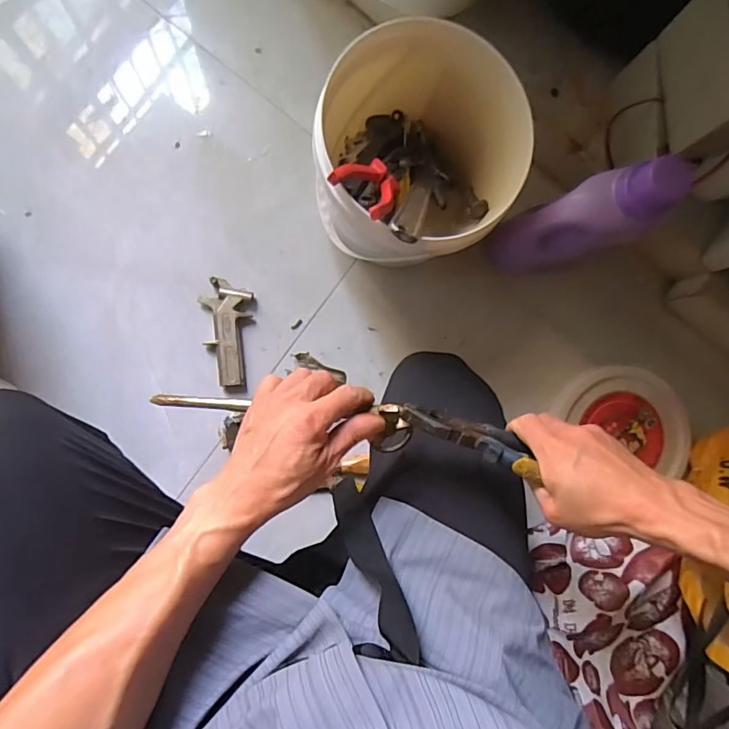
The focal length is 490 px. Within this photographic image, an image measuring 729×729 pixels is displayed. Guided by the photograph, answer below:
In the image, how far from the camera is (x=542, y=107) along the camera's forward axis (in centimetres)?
68.8

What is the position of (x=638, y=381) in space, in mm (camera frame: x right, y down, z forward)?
(412, 25, 719)

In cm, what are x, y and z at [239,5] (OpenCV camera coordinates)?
(-16.9, -49.0, 68.7)

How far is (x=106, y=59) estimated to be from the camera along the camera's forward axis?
5.583 feet

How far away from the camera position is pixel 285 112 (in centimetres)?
69.8

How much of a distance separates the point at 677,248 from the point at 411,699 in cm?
68.9

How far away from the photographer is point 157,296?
0.673 meters

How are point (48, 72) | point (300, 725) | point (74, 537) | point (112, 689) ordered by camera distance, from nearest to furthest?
point (300, 725), point (112, 689), point (74, 537), point (48, 72)

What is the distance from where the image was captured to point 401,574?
0.432 m

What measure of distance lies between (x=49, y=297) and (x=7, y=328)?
0.217 feet

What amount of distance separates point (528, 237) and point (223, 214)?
1.342 ft

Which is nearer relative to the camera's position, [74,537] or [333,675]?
[333,675]

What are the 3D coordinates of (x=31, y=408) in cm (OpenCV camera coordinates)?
(-26.8, 3.6, 40.2)

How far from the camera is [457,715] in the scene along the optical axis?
0.800ft

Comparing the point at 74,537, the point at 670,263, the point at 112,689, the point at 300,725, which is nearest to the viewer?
the point at 300,725

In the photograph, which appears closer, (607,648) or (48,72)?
(607,648)

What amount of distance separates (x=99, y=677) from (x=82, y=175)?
0.617 m

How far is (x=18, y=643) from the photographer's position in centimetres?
34.4

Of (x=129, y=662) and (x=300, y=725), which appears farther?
(x=129, y=662)

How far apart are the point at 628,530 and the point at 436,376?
28.2 centimetres

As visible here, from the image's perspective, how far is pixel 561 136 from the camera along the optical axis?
0.686 m

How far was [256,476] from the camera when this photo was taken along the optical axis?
37.3 centimetres

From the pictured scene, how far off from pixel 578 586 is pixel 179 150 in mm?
787
